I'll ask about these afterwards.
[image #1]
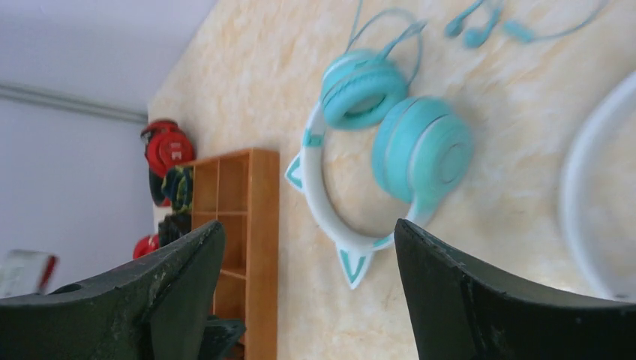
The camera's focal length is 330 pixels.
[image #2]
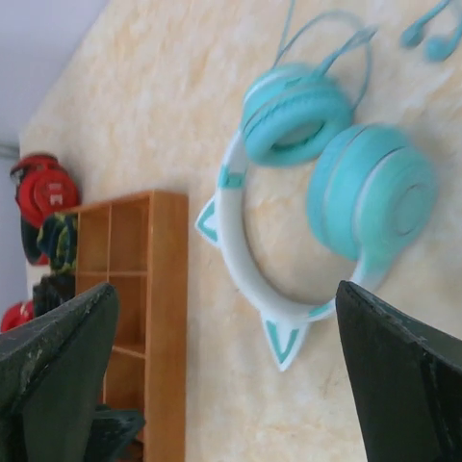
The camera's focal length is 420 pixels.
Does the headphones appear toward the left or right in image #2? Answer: right
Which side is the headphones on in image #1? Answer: right
